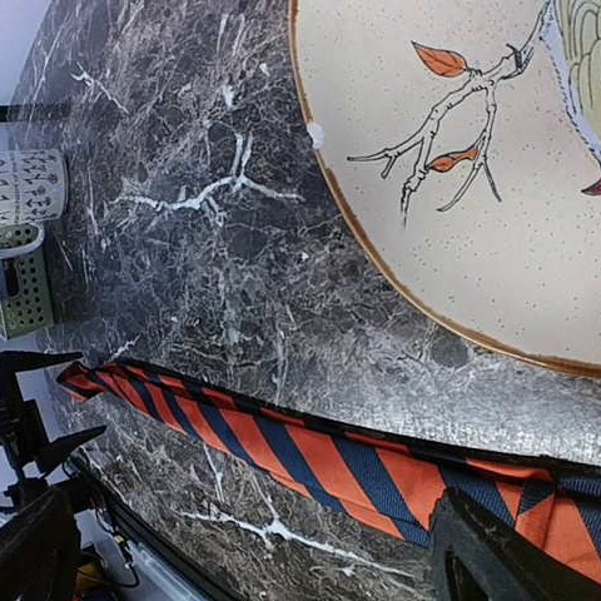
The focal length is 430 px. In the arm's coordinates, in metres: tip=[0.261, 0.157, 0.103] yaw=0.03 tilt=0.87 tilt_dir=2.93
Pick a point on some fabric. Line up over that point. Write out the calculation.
Fabric: at (596, 522)
Spot straight below the gripper: (441, 390)
Gap right in the image ≈ 0.076 m
Gap up in the image ≈ -0.023 m
Image right, in the arm's axes = (cos(yaw), sin(yaw)) = (cos(0.03), sin(0.03)) = (1.000, 0.030)
Image up, in the arm's axes = (-sin(yaw), cos(yaw)) = (-0.030, 1.000)
Move = gap right × image right + gap up × image up = 0.076 × (1.000, 0.030) + (-0.023) × (-0.030, 1.000) = (0.077, -0.021) m
Goal = tip + move = (0.261, 0.157) + (0.077, -0.021) = (0.338, 0.136) m
Length of the move = √(0.077² + (-0.021)²) = 0.080 m
Lined up before moving (within 0.02 m)? 0.080 ≥ 0.02, so no
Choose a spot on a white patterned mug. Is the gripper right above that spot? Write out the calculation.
White patterned mug: at (15, 187)
Spot straight below the gripper: (441, 390)
Gap right in the image ≈ -0.427 m
Gap up in the image ≈ 0.091 m
Image right, in the arm's axes = (cos(yaw), sin(yaw)) = (cos(0.03), sin(0.03)) = (1.000, 0.030)
Image up, in the arm's axes = (-sin(yaw), cos(yaw)) = (-0.030, 1.000)
Move = gap right × image right + gap up × image up = -0.427 × (1.000, 0.030) + 0.091 × (-0.030, 1.000) = (-0.430, 0.078) m
Goal = tip + move = (0.261, 0.157) + (-0.430, 0.078) = (-0.169, 0.235) m
Length of the move = √((-0.430)² + 0.078²) = 0.437 m
Lined up (within 0.02 m)? 0.437 ≥ 0.02, so no
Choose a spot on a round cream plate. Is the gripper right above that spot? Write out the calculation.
Round cream plate: at (485, 132)
Spot straight below the gripper: (441, 390)
Gap right in the image ≈ 0.013 m
Gap up in the image ≈ 0.096 m
Image right, in the arm's axes = (cos(yaw), sin(yaw)) = (cos(0.03), sin(0.03)) = (1.000, 0.030)
Image up, in the arm's axes = (-sin(yaw), cos(yaw)) = (-0.030, 1.000)
Move = gap right × image right + gap up × image up = 0.013 × (1.000, 0.030) + 0.096 × (-0.030, 1.000) = (0.010, 0.096) m
Goal = tip + move = (0.261, 0.157) + (0.010, 0.096) = (0.271, 0.253) m
Length of the move = √(0.010² + 0.096²) = 0.097 m
Lined up (within 0.02 m)? 0.097 ≥ 0.02, so no
